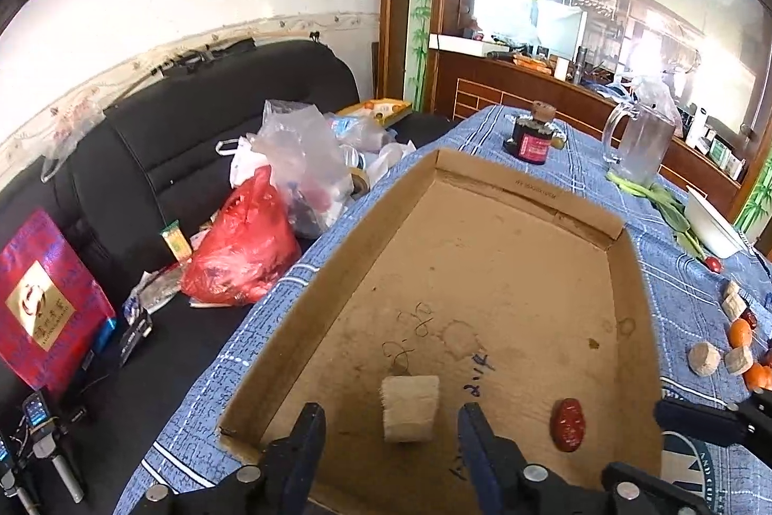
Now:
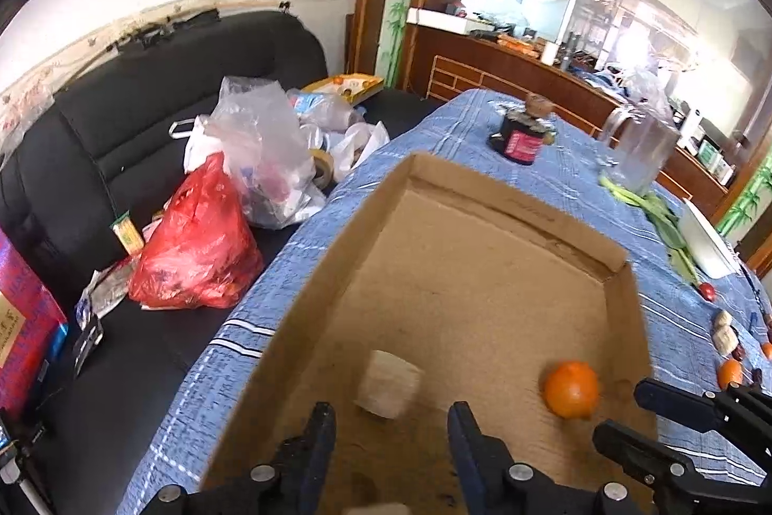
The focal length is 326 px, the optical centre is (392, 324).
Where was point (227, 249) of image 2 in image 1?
[275, 251]
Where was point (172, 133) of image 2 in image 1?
[218, 150]
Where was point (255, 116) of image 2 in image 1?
[299, 134]
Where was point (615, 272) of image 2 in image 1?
[615, 239]
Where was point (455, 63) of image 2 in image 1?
[476, 84]
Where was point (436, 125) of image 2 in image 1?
[458, 134]
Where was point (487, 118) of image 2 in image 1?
[503, 128]
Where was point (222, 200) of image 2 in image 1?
[270, 208]
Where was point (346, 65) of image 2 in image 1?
[375, 91]
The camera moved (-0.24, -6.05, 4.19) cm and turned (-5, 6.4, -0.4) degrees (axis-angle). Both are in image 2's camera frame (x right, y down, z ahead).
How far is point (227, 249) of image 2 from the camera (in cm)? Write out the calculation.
In image 1: (275, 251)
Lens distortion: too large to triangulate
Depth: about 48.8 cm
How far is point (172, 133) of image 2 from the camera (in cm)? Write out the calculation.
In image 1: (218, 150)
Lens distortion: too large to triangulate
Depth: about 55.1 cm
